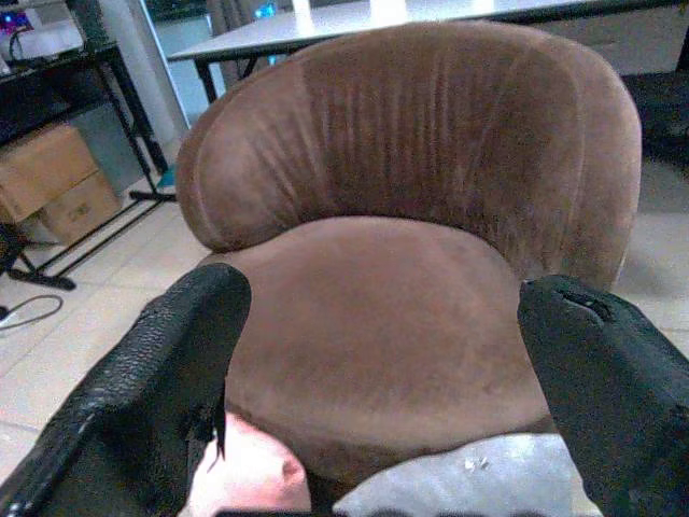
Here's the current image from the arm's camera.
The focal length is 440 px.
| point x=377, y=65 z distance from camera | 33 inches |
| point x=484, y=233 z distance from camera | 31 inches |
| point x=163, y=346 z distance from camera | 3 inches |
